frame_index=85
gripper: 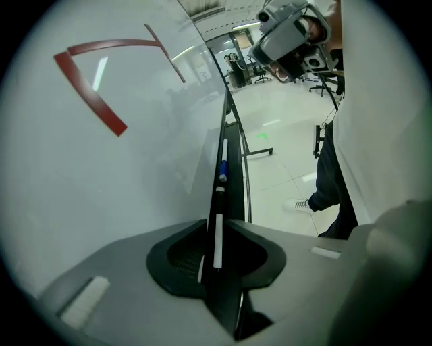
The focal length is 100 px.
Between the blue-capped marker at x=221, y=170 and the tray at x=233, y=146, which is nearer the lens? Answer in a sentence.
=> Of the tray at x=233, y=146 and the blue-capped marker at x=221, y=170, the shallower in depth is the blue-capped marker.
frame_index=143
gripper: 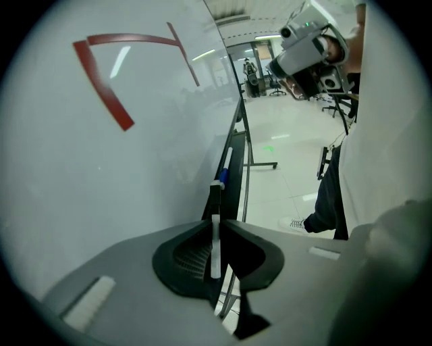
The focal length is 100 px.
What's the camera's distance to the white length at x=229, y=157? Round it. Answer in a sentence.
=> In this image, the depth of the white length at x=229, y=157 is roughly 21 centimeters.
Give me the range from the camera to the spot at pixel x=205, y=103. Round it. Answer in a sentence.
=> The spot at pixel x=205, y=103 sits 16 centimeters from the camera.
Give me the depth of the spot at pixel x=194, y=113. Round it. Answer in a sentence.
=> The spot at pixel x=194, y=113 lies at roughly 13 centimeters from the camera.
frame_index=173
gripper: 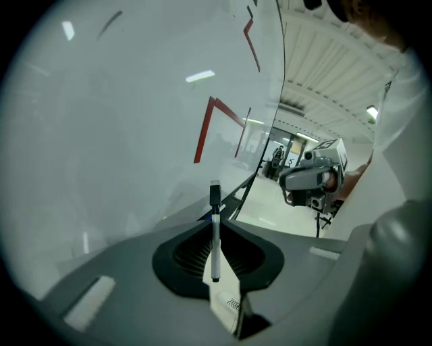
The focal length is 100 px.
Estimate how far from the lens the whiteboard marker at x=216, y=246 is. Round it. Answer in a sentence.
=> The distance between the lens and the whiteboard marker at x=216, y=246 is 10 centimeters.
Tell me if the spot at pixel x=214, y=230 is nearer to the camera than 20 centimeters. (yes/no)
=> yes
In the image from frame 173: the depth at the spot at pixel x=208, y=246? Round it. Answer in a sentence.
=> The spot at pixel x=208, y=246 is at a depth of 10 centimeters.
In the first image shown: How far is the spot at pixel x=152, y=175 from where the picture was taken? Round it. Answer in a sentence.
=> The estimated depth of the spot at pixel x=152, y=175 from the camera is 7 centimeters.
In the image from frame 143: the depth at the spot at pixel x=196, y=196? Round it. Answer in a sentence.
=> The camera sees the spot at pixel x=196, y=196 at a depth of 13 centimeters.
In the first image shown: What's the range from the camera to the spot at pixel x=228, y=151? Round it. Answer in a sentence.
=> The camera is separated from the spot at pixel x=228, y=151 by 21 centimeters.
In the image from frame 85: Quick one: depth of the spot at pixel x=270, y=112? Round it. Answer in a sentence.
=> Relative to the camera, the spot at pixel x=270, y=112 sits at a depth of 161 centimeters.
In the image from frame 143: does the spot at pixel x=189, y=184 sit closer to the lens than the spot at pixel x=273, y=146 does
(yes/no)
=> yes
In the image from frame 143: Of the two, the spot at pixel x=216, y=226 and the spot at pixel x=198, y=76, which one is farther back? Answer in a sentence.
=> In terms of distance to the camera, between the spot at pixel x=216, y=226 and the spot at pixel x=198, y=76 the larger belongs to the spot at pixel x=198, y=76.
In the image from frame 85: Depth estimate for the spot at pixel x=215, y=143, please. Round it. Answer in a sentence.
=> Along the camera's viewing axis, the spot at pixel x=215, y=143 is 21 centimeters out.
